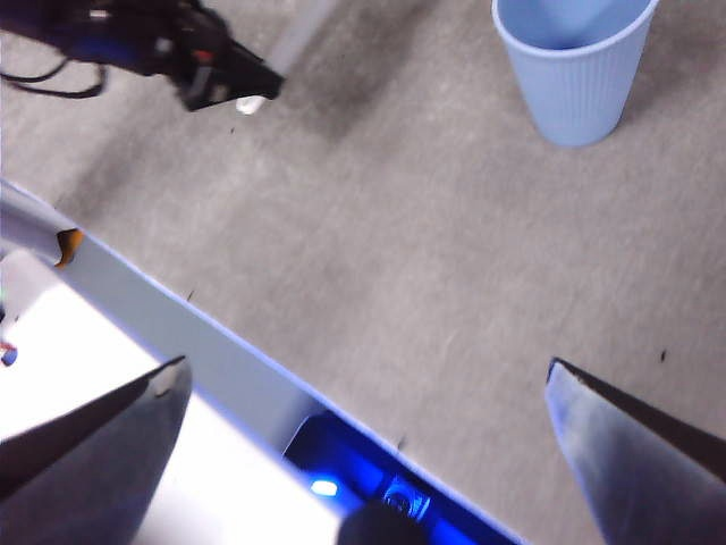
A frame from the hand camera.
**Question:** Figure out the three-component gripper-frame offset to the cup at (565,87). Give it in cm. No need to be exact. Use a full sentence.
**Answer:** The three-part move needed to put the fingertips on the cup at (565,87) is 11 cm to the right, 6 cm up and 18 cm forward.

